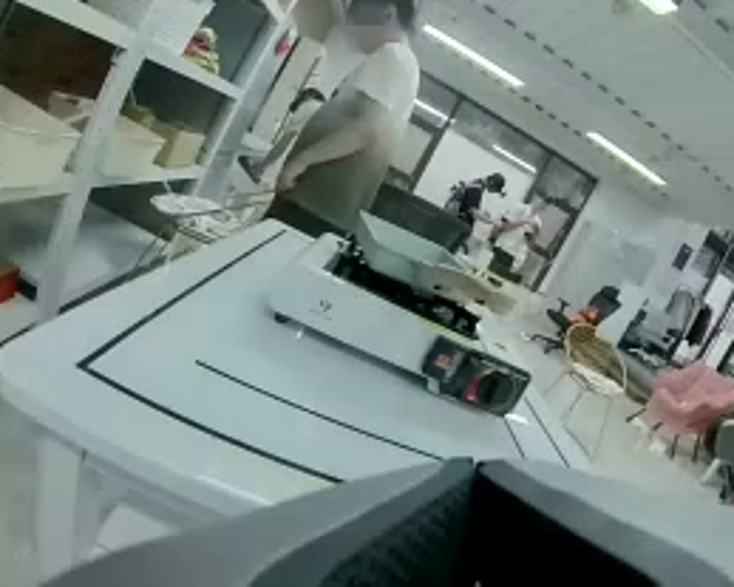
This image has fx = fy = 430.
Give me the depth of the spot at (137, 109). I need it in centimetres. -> Maybe 160.8cm.
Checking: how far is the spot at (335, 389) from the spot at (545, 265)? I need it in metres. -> Estimated: 4.538m.
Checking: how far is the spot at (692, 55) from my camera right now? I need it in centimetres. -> Estimated at 217.3cm.
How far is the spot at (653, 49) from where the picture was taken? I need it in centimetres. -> The spot at (653, 49) sits about 242.5cm away.
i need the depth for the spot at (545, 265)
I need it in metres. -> The camera is 4.472m from the spot at (545, 265).
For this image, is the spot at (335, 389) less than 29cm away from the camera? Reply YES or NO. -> NO
